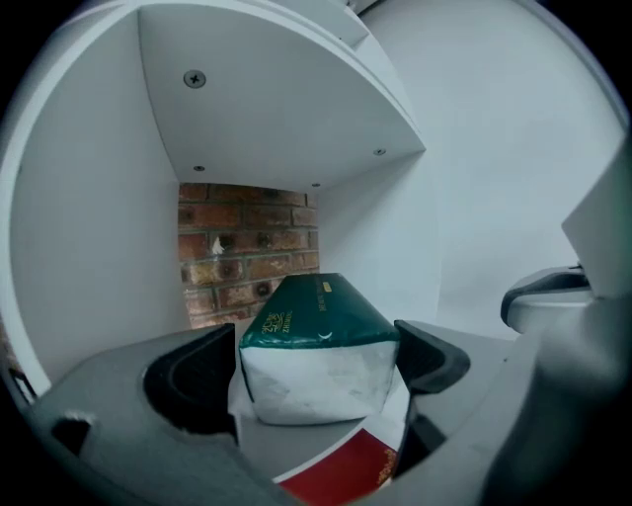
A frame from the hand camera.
Prompt: How far into the scene is point (273, 128), counting from the camera?
Response: 11.2 centimetres

Prompt: how far away is point (361, 287) from point (273, 128)
Response: 24.8 centimetres

Prompt: How far apart are point (313, 170) and point (296, 380) in real space, point to point?
Response: 23.6 centimetres

Prompt: Estimate the camera's range to point (392, 210).
Response: 18.6 centimetres

Prompt: Relative to point (313, 170), how far back does point (361, 287) sit?
Response: 4.1 centimetres

Prompt: What's the camera depth reading for point (296, 380)?
Response: 7.0 centimetres

Prompt: What's the spatial distance between point (392, 210) and point (285, 379)?
Response: 21.3 centimetres

Prompt: Compared with point (285, 379), is point (193, 302) closer to the camera?
Response: no

